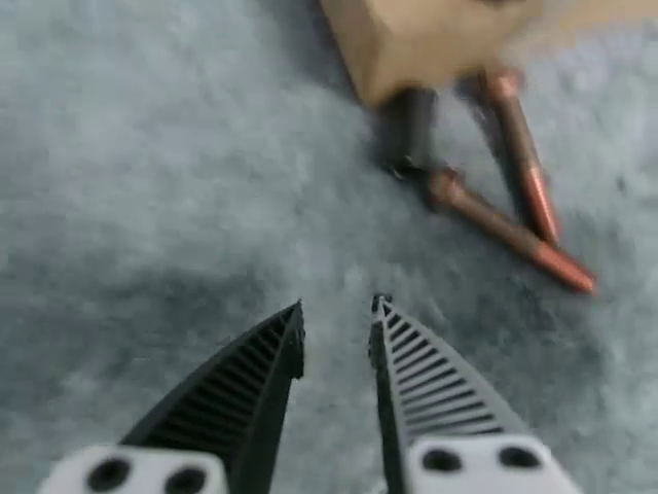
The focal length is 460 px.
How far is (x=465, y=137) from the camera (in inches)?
7.58

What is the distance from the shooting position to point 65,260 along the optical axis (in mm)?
181

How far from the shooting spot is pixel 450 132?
7.60 inches

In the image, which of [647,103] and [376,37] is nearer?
[376,37]

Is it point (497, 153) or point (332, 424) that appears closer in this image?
point (332, 424)

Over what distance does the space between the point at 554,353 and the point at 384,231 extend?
3.08 inches

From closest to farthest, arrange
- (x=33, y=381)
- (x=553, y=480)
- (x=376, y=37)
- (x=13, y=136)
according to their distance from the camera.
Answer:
(x=553, y=480) < (x=376, y=37) < (x=33, y=381) < (x=13, y=136)

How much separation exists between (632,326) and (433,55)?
126 millimetres

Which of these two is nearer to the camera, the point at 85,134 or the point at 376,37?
the point at 376,37

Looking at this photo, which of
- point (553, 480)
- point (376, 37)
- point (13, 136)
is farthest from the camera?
point (13, 136)

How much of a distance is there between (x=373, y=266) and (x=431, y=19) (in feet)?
0.289

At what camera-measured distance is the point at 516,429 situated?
78 millimetres

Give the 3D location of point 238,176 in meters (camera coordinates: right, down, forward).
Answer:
(-0.037, -0.029, 0.189)

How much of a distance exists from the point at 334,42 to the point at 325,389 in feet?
0.476

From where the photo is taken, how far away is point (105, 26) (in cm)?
20.5

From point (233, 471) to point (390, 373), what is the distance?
0.037 meters

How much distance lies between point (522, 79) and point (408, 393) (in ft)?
0.527

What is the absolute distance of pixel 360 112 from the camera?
0.195 meters

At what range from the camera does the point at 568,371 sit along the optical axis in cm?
17.2

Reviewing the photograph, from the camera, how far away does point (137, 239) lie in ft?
0.600

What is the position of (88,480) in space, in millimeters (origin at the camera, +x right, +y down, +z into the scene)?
(-36, 35, 70)

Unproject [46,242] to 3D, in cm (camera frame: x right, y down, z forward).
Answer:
(-11.1, -0.2, 18.3)

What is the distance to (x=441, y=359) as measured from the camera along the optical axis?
3.93 inches
